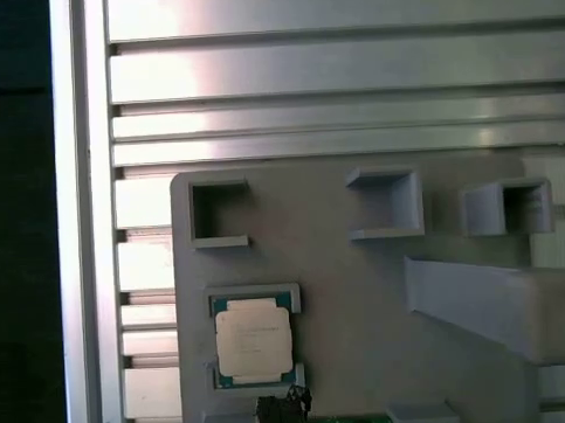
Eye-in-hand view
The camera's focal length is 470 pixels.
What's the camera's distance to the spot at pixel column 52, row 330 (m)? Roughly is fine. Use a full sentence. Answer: The spot at pixel column 52, row 330 has a depth from the camera of 1.05 meters.
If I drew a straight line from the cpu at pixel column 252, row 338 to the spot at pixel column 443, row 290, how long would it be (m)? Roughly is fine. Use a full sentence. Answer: A straight line from the cpu at pixel column 252, row 338 to the spot at pixel column 443, row 290 would be 0.11 meters long.
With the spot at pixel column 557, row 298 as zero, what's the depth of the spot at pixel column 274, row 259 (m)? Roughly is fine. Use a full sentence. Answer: Seen from the camera, the spot at pixel column 274, row 259 lies further off than the spot at pixel column 557, row 298 by about 0.14 meters.
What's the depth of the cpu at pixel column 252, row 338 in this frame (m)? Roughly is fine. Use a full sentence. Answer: The distance from the camera to the cpu at pixel column 252, row 338 comes out to 0.26 meters.
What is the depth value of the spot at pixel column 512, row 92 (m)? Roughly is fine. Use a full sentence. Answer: Along the camera's viewing axis, the spot at pixel column 512, row 92 is 0.30 meters out.
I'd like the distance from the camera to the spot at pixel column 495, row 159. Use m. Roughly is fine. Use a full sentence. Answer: The spot at pixel column 495, row 159 has a depth from the camera of 0.29 meters.
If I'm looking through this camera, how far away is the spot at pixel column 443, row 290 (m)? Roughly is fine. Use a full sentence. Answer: The estimated depth of the spot at pixel column 443, row 290 from the camera is 0.23 meters.
